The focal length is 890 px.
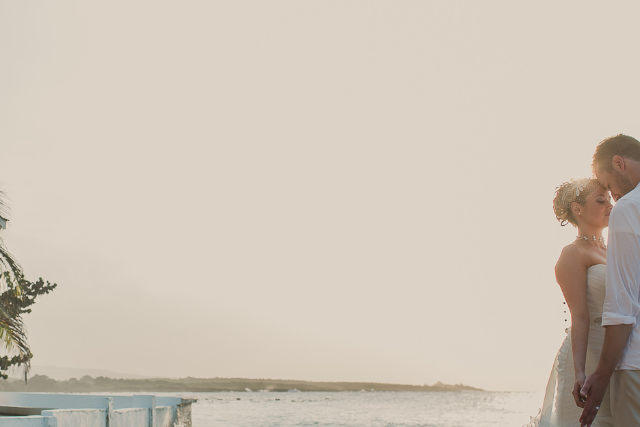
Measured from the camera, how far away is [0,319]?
1588 centimetres

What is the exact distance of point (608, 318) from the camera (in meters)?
3.84

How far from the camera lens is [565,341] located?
4.32 m

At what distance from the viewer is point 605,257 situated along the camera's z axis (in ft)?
14.1

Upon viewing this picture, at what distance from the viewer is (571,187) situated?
4497 millimetres

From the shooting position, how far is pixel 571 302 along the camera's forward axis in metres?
4.23

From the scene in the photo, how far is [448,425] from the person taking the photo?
5662 cm

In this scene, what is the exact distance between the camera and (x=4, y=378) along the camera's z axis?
32.6m

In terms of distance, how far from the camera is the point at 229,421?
190ft
